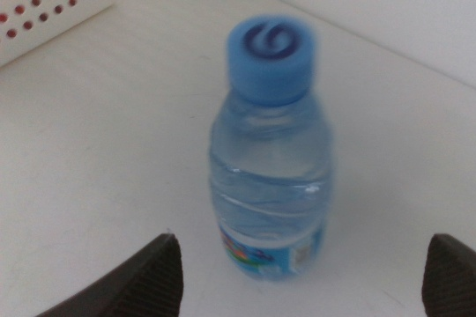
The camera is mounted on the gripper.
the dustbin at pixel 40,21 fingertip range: 38 centimetres
